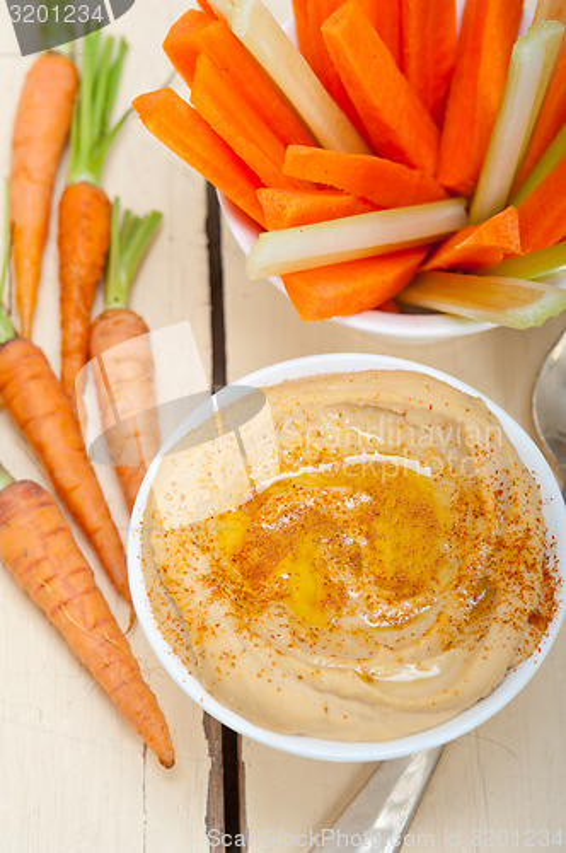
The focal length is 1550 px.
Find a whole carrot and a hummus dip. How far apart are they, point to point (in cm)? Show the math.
Whole carrot: pixel (86, 202), depth ≈ 51.8 cm
Hummus dip: pixel (353, 555), depth ≈ 44.1 cm
Difference in the image plane ≈ 14.0 cm
Depth difference = 51.8 - 44.1 = 7.7 cm
Distance = sqrt(difference in the image plane^2 + depth difference^2) = sqrt(14.0^2 + 7.7^2) = 16.0 cm
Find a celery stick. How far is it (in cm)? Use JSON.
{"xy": [353, 237], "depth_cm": 44.7}
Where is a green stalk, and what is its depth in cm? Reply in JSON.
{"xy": [96, 108], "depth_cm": 53.0}
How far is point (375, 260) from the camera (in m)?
0.46
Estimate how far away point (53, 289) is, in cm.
52.7
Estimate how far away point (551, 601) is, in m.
0.44
